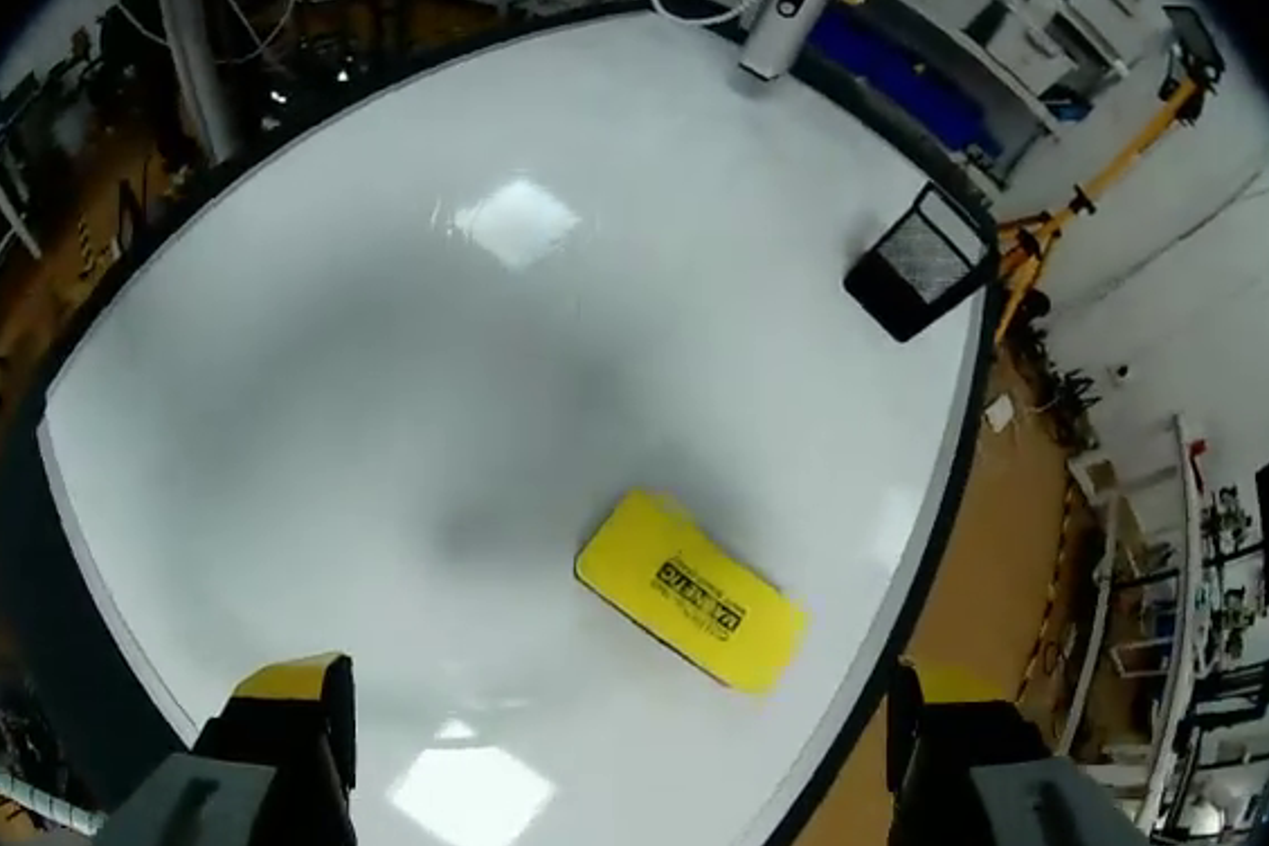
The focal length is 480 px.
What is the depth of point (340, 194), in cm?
25.7
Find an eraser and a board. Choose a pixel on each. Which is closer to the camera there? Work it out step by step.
Eraser: pixel (691, 586), depth: about 20.4 cm
Board: pixel (451, 358), depth: about 23.9 cm
Comparison: 20.4 < 23.9
Answer: eraser
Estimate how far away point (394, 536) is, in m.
0.206
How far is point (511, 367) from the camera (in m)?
0.245
